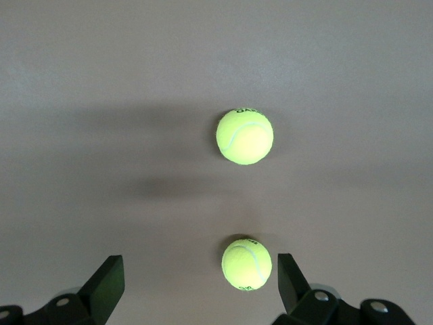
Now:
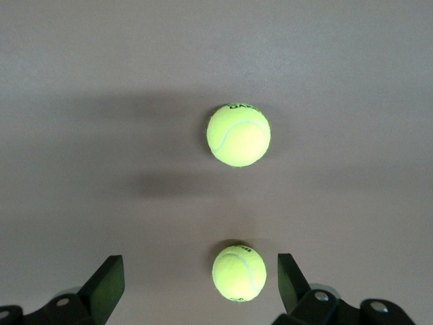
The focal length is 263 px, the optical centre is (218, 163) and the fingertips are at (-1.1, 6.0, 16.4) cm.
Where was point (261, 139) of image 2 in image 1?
[265, 139]
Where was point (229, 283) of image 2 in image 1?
[237, 273]
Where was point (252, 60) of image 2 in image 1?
[255, 70]
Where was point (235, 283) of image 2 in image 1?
[243, 272]
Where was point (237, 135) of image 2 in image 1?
[244, 136]
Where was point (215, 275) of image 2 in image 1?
[224, 266]
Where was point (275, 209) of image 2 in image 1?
[279, 205]
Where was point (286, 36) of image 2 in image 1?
[285, 48]
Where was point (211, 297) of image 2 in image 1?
[220, 289]
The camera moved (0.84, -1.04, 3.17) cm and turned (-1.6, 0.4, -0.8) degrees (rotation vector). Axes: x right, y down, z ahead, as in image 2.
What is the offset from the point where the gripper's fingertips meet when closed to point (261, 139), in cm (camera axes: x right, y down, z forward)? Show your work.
Same point in image 1: (265, 139)
Lens distortion: small
Without the rotation = (265, 139) rotated by (1.6, -0.4, 0.8) degrees = (264, 132)
Disparity in y = 132 - 139 = -7 px, too small to triangulate
Estimated depth: about 26.0 cm
Right of the camera = (x - centre x) * depth / focal length = (261 - 218) * 26.0 / 263 = 4.3 cm
Down from the camera = (y - centre y) * depth / focal length = (139 - 163) * 26.0 / 263 = -2.4 cm
From the fingertips = (right, down, depth) - fingertips = (4.3, -2.4, 26.0) - (-1.1, 6.0, 16.4) = (5.4, -8.4, 9.6) cm
Is that point where the fingertips would close? no
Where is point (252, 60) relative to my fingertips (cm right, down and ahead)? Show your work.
Same point in image 1: (255, 70)
Lens distortion: small
Without the rotation = (255, 70) rotated by (1.6, -0.4, 0.8) degrees = (255, 62)
Disparity in x = 255 - 252 = 3 px, too small to triangulate
Estimated depth: about 28.9 cm
Right of the camera = (x - centre x) * depth / focal length = (252 - 218) * 28.9 / 263 = 3.7 cm
Down from the camera = (y - centre y) * depth / focal length = (60 - 163) * 28.9 / 263 = -11.3 cm
From the fingertips = (right, down, depth) - fingertips = (3.7, -11.3, 28.9) - (-1.1, 6.0, 16.4) = (4.8, -17.3, 12.5) cm
Is that point where the fingertips would close? no
